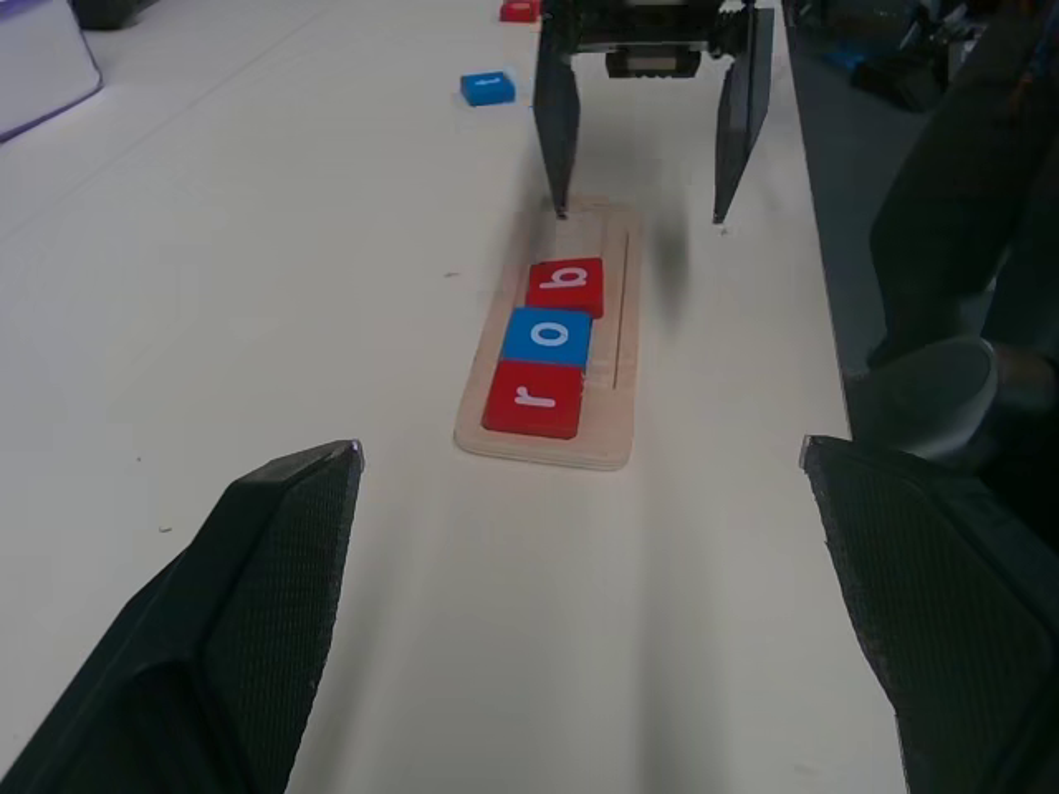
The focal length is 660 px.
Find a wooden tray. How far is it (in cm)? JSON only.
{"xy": [604, 414], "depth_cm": 23.1}
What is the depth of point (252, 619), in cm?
6.6
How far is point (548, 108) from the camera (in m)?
0.248
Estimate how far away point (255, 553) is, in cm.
6.7
